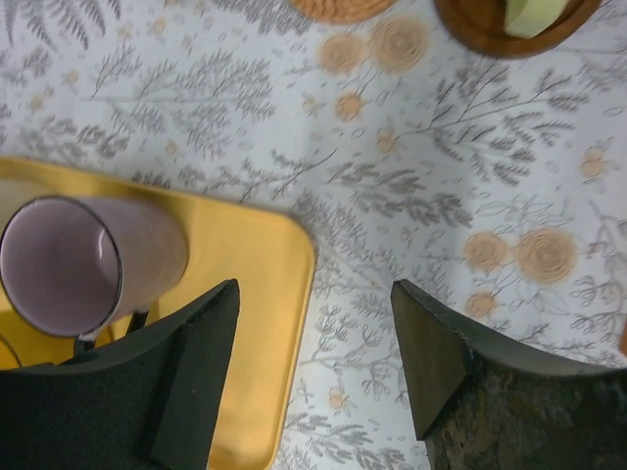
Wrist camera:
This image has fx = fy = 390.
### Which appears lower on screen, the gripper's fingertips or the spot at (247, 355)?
In the camera image, the spot at (247, 355) appears lower than the gripper's fingertips.

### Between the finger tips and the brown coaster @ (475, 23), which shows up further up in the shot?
In the shot, the brown coaster @ (475, 23) appears further up.

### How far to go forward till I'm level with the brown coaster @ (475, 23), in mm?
Approx. 188 millimeters.

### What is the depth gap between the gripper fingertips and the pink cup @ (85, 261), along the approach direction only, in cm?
Roughly 10 centimeters ahead of the tips.

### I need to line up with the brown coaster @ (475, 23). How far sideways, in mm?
It's 105 millimeters to the right.

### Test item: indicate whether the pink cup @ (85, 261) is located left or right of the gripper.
The answer is left.

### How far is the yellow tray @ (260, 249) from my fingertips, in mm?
Distance is 157 millimeters.

